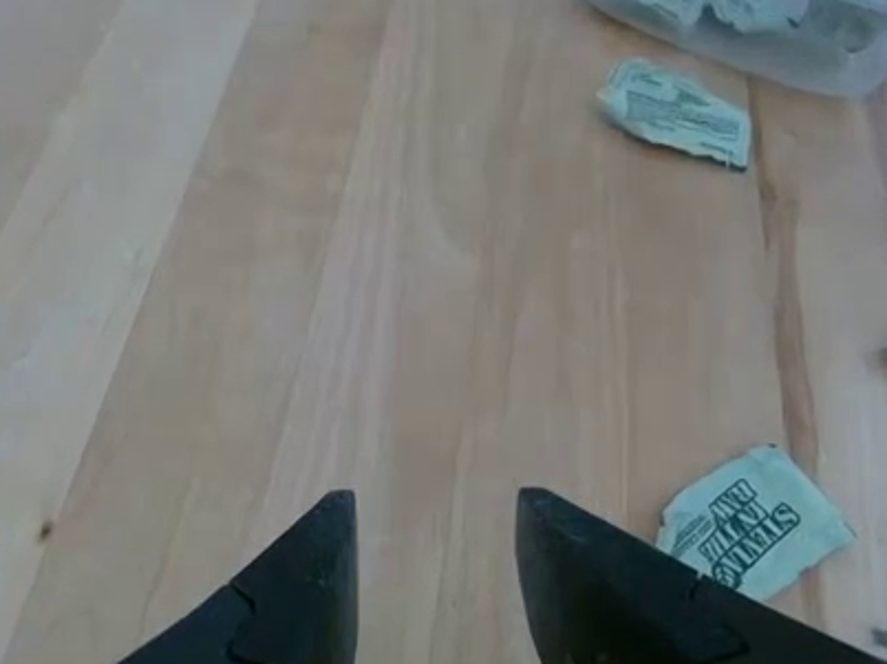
alignment offset from the gripper axis to the container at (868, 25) ... Right 17.2 cm, then up 9.1 cm
the container forward separation from the jaw tips along the gripper's axis ... 19.1 cm
